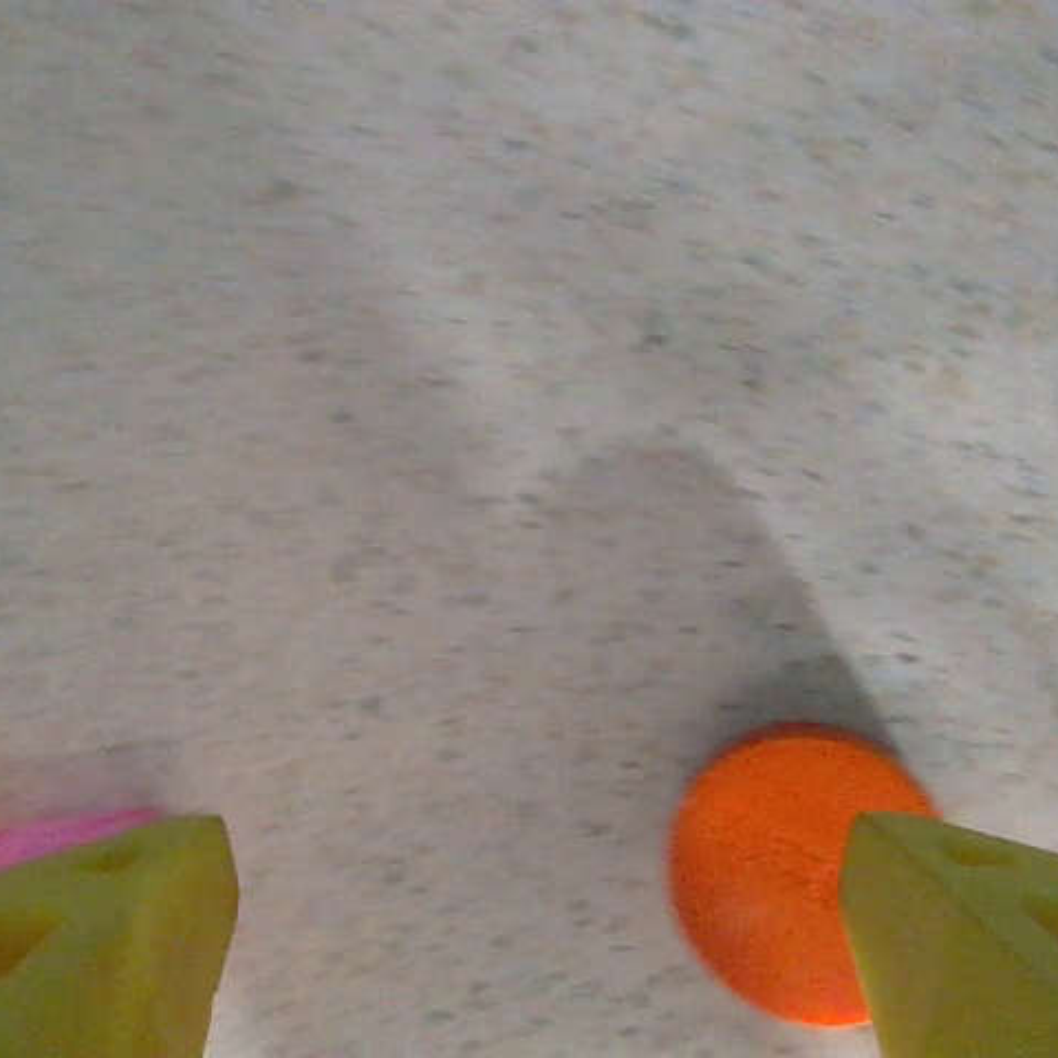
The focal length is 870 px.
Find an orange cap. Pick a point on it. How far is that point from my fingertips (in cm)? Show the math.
Where the fingertips would meet: at (536, 858), depth ≈ 9.3 cm
Orange cap: at (763, 821), depth ≈ 15.4 cm
Ahead = object depth - fingertip depth = 15.4 - 9.3 = 6.1 cm
Right of the fingertips ≈ 4.2 cm
Down from the fingertips ≈ 1.6 cm
Straight-line distance = sqrt(ahead^2 + right^2 + down^2) = sqrt(6.1^2 + 4.2^2 + 1.6^2) = 7.6 cm
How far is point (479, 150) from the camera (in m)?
0.200
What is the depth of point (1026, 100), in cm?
16.7
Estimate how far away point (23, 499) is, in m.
0.230
